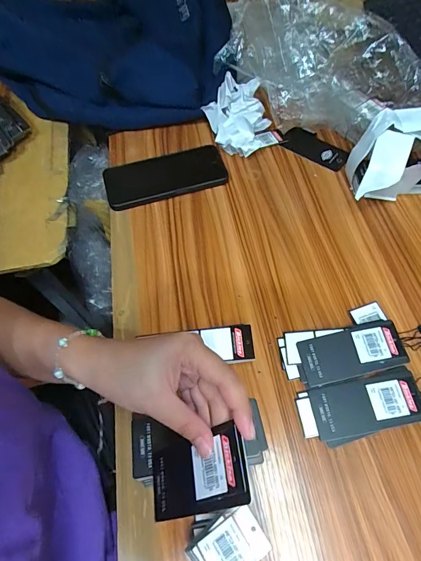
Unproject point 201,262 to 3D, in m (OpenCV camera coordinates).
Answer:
(-0.010, -0.022, 0.444)

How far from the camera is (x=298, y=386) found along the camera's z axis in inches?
13.91

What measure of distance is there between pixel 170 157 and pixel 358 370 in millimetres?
384

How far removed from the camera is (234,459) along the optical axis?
0.723ft

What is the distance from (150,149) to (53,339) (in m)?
0.433

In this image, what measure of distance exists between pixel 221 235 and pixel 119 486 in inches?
11.88

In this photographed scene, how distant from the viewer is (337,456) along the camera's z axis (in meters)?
0.317

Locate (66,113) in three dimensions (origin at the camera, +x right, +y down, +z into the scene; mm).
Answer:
(-232, -270, 597)

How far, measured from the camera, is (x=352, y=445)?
1.046 feet

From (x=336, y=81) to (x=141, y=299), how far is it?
0.396m

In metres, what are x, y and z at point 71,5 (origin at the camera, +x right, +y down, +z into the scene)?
(-0.259, -0.519, 0.699)

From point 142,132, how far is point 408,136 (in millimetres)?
403

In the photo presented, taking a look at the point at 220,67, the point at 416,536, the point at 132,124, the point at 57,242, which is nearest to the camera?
the point at 416,536

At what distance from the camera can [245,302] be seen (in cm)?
41.3

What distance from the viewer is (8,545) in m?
0.227

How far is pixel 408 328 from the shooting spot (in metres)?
0.375

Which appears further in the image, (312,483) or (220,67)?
(220,67)

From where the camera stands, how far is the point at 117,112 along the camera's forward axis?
22.76 inches

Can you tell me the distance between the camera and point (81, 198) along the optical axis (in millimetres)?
554

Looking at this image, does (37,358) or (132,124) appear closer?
(37,358)

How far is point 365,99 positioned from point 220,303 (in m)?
0.373

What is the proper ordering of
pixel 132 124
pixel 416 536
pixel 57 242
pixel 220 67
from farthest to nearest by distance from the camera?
pixel 132 124
pixel 220 67
pixel 57 242
pixel 416 536

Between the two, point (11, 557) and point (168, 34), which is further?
point (168, 34)
